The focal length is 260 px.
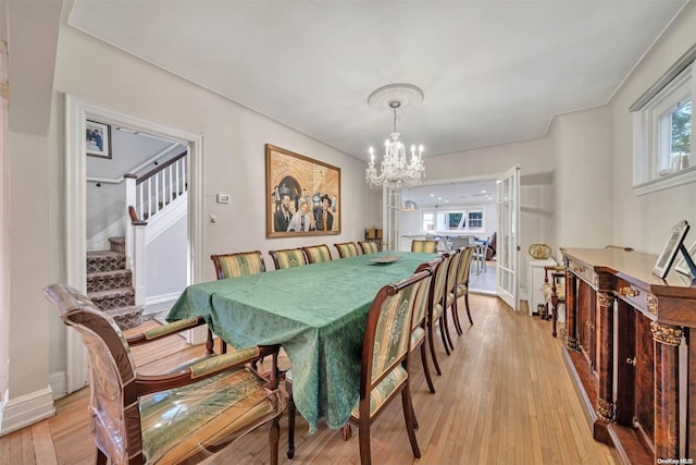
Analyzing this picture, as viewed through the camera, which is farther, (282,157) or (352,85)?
(282,157)

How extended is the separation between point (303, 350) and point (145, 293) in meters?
3.29

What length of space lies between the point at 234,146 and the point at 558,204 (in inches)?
167

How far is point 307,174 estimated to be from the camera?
391 cm

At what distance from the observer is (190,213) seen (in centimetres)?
257

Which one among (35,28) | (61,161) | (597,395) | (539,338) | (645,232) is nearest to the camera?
(35,28)

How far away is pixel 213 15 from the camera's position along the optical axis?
5.65 feet

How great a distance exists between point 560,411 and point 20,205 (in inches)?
142

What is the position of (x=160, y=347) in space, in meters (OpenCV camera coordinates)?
(-1.87, 1.15, 2.55)

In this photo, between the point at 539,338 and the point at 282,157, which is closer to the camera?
the point at 539,338

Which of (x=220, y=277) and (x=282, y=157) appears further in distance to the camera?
(x=282, y=157)

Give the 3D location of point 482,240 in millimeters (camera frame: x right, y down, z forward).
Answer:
(5531, 313, 10539)

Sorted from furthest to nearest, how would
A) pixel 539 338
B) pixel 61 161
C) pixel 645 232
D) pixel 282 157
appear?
1. pixel 282 157
2. pixel 539 338
3. pixel 645 232
4. pixel 61 161

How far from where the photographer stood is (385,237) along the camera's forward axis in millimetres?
5125

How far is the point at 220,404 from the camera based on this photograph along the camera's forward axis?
105cm

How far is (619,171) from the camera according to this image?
277 cm

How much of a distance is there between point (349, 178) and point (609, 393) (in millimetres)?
4332

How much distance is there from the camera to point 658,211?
6.59ft

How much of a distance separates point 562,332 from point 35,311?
14.6 feet

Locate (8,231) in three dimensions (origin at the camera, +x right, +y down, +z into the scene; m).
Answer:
(-2.06, -0.01, 1.55)

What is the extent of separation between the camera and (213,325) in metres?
1.57

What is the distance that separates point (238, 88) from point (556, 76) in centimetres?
309

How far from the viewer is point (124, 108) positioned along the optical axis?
208 centimetres
